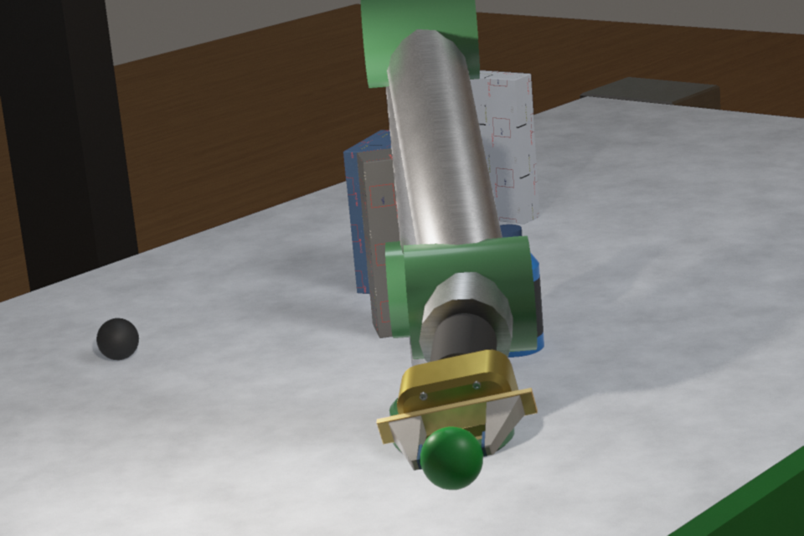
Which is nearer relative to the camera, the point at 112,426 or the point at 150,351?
the point at 112,426

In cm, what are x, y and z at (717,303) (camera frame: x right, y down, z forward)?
(32.1, 3.6, 184.0)

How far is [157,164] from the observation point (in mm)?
5599

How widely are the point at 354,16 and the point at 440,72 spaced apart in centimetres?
660.8

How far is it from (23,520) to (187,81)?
5436 mm

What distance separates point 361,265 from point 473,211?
0.672 m

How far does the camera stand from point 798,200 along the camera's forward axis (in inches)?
85.27

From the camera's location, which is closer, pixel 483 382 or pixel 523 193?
pixel 483 382

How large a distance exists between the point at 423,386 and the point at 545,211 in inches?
43.79

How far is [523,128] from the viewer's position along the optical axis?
214.0cm

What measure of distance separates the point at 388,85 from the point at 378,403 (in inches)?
13.99

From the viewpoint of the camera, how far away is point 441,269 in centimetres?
125.0

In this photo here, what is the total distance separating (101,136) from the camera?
3148mm

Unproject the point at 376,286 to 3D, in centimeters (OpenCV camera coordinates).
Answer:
(-2.6, 1.9, 180.8)

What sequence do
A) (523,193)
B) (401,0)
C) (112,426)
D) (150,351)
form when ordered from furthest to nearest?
(523,193) > (150,351) > (112,426) > (401,0)

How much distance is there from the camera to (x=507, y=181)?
7.095 feet

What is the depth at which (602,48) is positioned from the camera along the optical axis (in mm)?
6761

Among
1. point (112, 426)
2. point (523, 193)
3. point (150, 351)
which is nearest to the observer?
point (112, 426)

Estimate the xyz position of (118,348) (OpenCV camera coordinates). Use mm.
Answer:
(-283, 81, 1806)

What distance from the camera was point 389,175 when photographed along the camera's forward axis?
1.777 m

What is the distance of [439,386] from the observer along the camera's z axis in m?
1.118

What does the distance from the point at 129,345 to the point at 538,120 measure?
3.381ft

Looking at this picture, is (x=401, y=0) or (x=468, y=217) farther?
(x=401, y=0)
